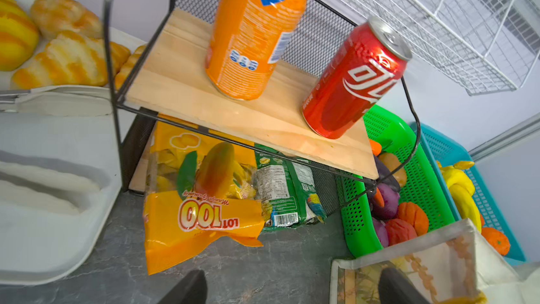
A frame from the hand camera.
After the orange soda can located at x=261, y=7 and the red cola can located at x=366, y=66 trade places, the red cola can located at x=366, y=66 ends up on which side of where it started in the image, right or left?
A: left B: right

A

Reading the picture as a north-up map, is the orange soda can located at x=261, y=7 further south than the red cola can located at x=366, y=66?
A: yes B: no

B

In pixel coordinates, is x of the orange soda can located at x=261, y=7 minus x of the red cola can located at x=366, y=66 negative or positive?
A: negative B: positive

A

